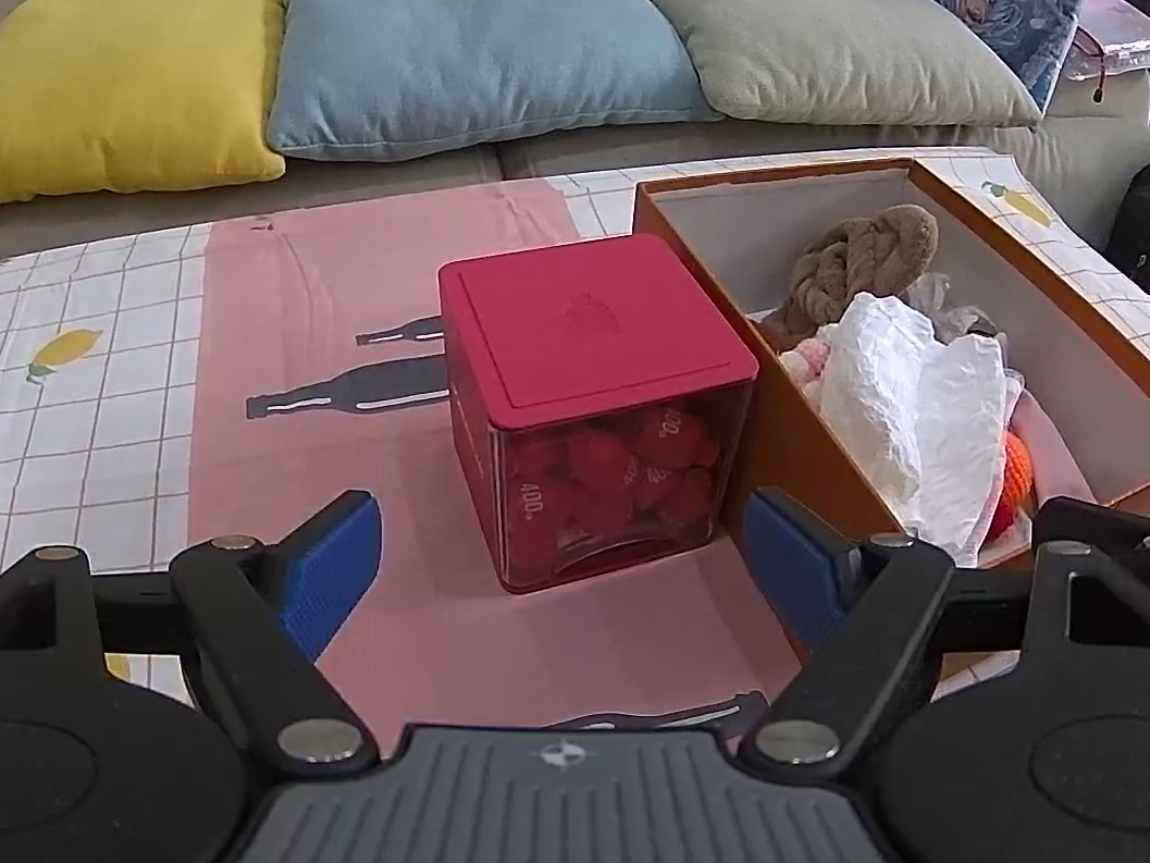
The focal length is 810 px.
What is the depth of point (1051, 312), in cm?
41.0
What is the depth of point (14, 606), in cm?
7.4
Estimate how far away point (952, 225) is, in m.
0.484
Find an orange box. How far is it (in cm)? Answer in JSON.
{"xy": [1141, 446], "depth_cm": 34.8}
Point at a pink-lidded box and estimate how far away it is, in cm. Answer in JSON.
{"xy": [597, 372], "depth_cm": 32.9}
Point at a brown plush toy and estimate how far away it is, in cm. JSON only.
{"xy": [881, 255], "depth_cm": 45.0}
